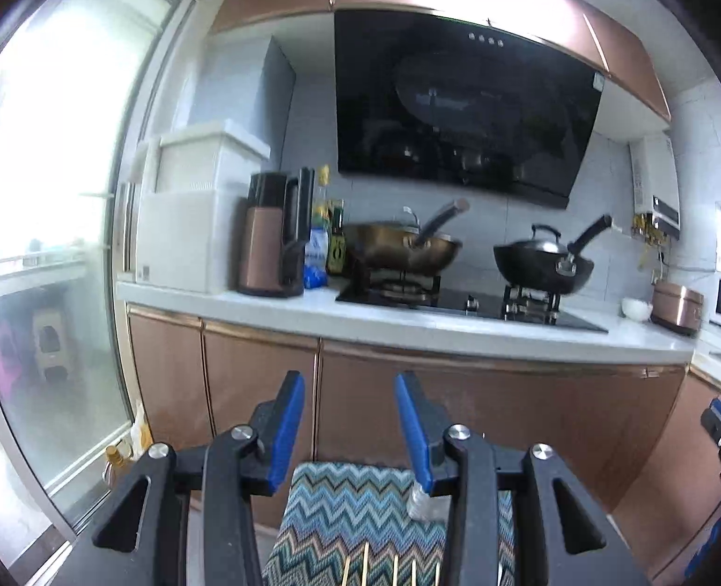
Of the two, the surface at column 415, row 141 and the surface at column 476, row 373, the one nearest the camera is the surface at column 476, row 373.
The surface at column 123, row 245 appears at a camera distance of 659 millimeters.
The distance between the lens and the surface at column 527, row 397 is 496 millimeters.
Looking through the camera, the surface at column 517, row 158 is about 812 millimeters away.
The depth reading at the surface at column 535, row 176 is 847 millimeters.
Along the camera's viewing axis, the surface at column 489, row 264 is 1020 millimeters out.
